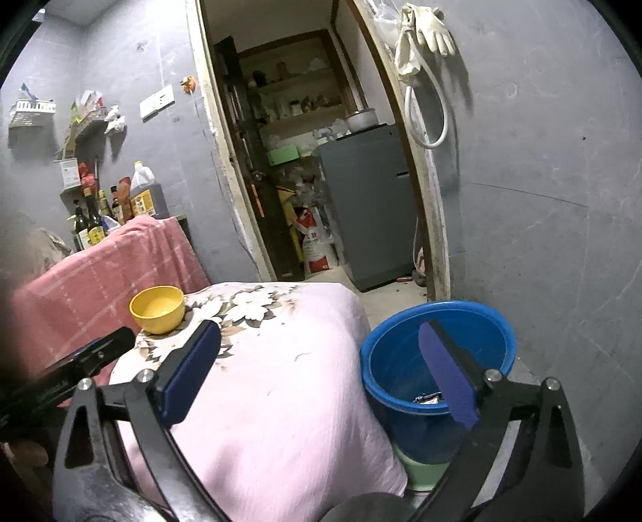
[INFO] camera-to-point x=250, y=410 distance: 0.25 metres
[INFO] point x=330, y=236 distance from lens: 1.88 metres
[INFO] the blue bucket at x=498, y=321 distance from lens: 0.34 metres
